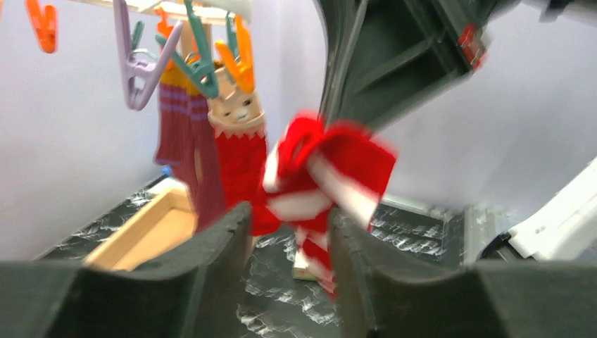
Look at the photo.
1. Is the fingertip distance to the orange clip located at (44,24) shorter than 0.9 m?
Yes
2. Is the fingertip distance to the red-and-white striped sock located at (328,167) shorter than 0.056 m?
Yes
